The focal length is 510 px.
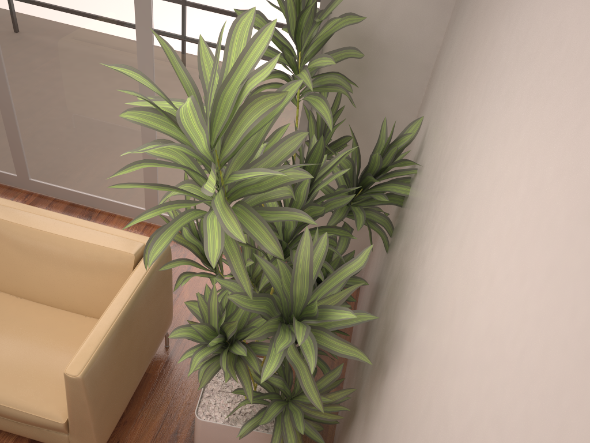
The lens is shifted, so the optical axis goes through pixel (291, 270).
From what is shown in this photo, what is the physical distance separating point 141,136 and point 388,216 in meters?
1.70

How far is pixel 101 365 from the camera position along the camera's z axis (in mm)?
2061

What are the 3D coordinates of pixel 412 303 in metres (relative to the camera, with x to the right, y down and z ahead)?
(0.37, 0.10, 1.56)

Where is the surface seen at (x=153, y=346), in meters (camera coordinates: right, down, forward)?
(-0.73, 0.40, 2.71)

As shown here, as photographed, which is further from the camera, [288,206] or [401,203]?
[401,203]

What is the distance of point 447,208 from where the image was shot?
1418mm

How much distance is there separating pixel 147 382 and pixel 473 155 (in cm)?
222

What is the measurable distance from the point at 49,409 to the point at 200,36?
167 centimetres

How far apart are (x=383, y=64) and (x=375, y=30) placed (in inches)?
7.2

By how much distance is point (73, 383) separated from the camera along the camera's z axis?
6.38 feet

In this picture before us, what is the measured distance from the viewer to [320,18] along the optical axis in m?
2.27

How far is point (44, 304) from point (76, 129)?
141 centimetres

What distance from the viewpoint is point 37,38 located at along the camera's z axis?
10.1ft

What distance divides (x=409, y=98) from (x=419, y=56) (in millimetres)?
229

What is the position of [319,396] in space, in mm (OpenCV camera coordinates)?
(93, 413, 1675)

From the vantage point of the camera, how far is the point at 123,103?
3237 millimetres

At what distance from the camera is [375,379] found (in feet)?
6.19

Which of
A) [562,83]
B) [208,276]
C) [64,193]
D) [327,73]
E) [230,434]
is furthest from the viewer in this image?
[64,193]

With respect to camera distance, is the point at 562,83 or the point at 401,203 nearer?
the point at 562,83

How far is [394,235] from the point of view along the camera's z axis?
2.47 meters

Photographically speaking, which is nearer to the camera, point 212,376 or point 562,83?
point 562,83

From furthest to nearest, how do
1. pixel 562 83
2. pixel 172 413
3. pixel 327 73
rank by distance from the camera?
pixel 172 413
pixel 327 73
pixel 562 83

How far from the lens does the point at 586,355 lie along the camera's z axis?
0.54 meters
